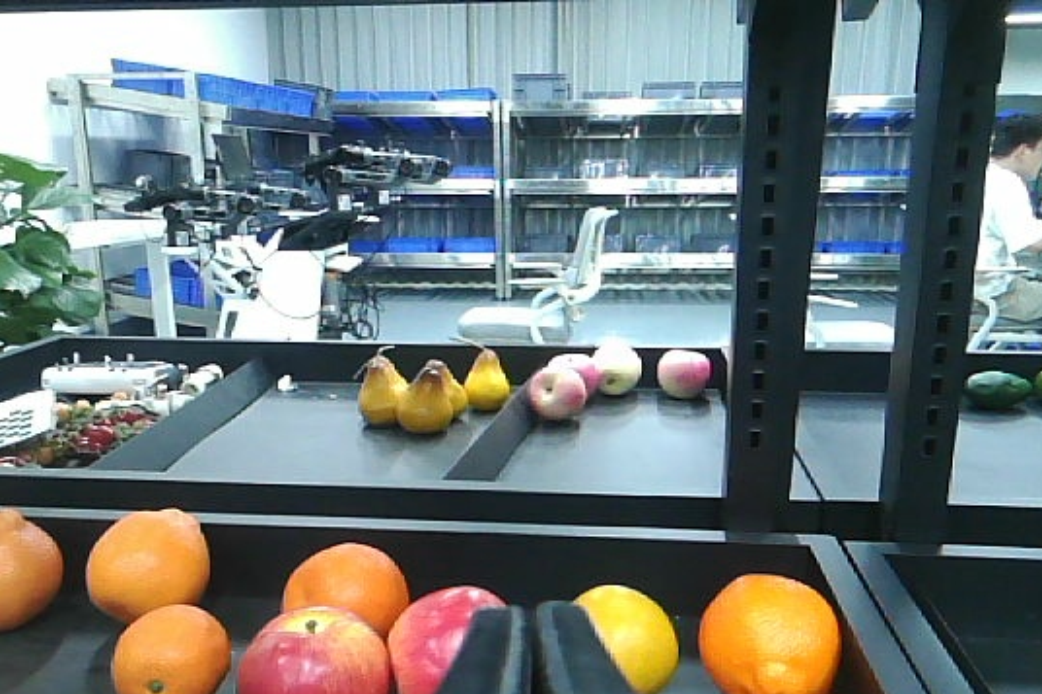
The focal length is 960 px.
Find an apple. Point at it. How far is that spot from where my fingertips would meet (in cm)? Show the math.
Where the fingertips would meet: pixel (539, 684), depth ≈ 12.0 cm
Apple: pixel (313, 671), depth ≈ 57.2 cm
Forward = object depth − fingertip depth = 57.2 − 12.0 = 45.2 cm
Right of the fingertips ≈ -13.3 cm
Down from the fingertips ≈ 10.5 cm
Total distance = √(forward² + right² + down²) = √(45.2² + (-13.3)² + 10.5²) = 48.3 cm
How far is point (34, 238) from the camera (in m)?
2.398
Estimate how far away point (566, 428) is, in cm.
133.4
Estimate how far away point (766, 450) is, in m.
0.776
